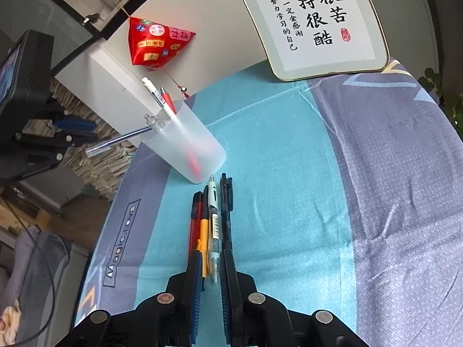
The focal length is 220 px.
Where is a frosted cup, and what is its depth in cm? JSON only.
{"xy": [185, 143], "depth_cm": 25.2}
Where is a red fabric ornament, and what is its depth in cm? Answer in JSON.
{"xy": [153, 44], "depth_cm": 47.3}
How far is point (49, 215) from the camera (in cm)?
336.6
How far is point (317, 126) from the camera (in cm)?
22.5
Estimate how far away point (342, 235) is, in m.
0.152
